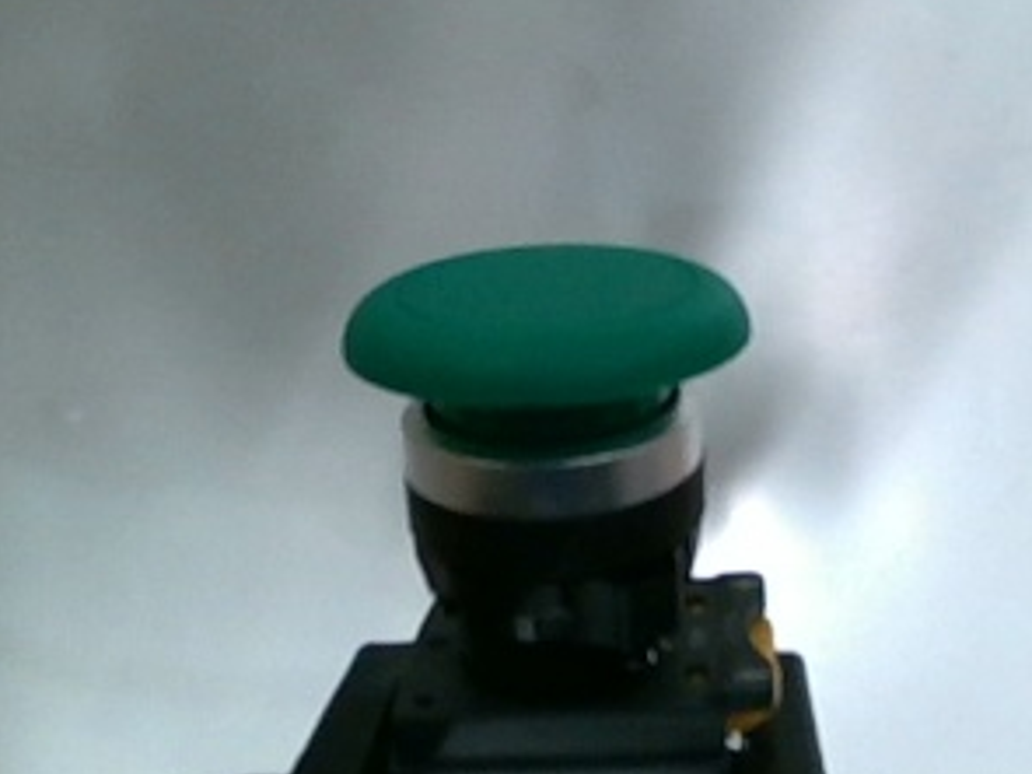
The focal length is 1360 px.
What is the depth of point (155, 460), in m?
0.21
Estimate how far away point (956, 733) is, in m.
0.22
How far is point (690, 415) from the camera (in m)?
0.13
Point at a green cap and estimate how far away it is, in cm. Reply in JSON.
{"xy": [522, 341], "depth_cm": 12.8}
